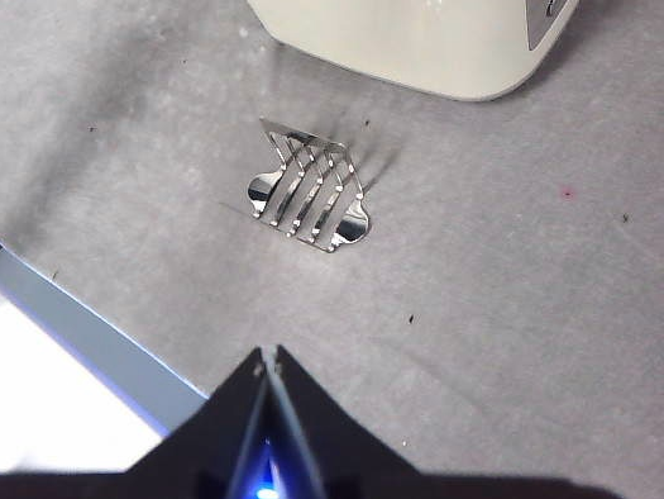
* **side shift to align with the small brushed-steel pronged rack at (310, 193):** Right: 34mm.
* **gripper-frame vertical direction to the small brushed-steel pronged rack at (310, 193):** Down.
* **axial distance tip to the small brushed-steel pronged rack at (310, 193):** 350mm.
